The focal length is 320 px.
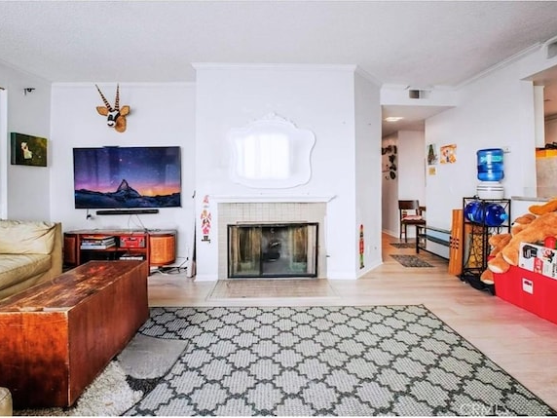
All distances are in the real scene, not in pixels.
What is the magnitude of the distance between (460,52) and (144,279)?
13.4 ft

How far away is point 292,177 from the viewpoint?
13.2 feet

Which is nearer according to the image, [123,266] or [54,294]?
[54,294]

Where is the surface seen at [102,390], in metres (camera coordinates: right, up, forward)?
(-0.99, -1.02, 1.79)

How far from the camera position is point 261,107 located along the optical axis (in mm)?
3976

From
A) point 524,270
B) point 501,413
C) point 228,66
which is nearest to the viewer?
point 501,413

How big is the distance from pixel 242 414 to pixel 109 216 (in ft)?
12.6

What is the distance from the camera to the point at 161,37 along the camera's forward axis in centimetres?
316

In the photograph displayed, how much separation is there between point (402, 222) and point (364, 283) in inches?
118

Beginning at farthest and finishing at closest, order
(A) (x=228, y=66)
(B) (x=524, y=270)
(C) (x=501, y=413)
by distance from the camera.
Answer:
(A) (x=228, y=66), (B) (x=524, y=270), (C) (x=501, y=413)

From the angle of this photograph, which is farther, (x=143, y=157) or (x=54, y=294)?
(x=143, y=157)

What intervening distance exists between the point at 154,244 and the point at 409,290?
3.21 metres

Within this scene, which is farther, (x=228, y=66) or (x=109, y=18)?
(x=228, y=66)

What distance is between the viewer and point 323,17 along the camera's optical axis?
2.80m

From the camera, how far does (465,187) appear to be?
4.67m

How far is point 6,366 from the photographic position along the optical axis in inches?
63.5

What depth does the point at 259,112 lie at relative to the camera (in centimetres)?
398

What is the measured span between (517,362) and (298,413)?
1.55 meters

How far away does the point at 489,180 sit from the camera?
13.3 ft

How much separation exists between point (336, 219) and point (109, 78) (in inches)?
142

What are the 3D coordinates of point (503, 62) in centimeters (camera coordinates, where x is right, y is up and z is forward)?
(275, 178, 387)

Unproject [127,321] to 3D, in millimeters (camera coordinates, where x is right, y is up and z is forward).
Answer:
(-1121, -829, 2339)

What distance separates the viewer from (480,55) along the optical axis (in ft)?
12.0
